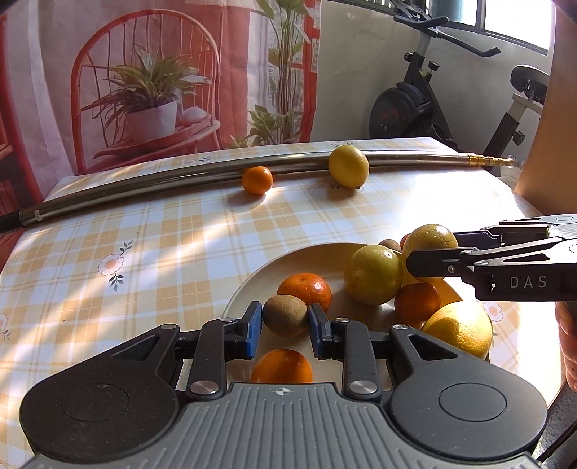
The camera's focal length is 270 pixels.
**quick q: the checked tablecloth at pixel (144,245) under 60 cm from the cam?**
yes

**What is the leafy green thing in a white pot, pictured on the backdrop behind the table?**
A potted plant

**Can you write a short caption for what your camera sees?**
A black gripper holds a small brown fruit over a plate of assorted fruit.

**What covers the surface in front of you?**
It's covered with a pale yellow and white checked cloth with a few flowers on it.

